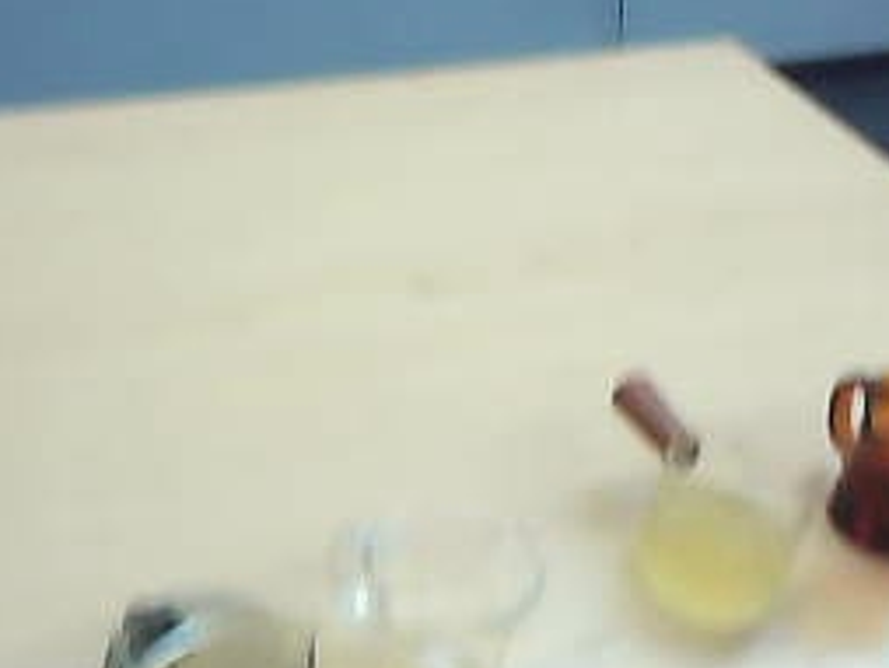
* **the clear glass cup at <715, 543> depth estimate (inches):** 23.1
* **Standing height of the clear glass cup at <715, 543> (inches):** 1.8
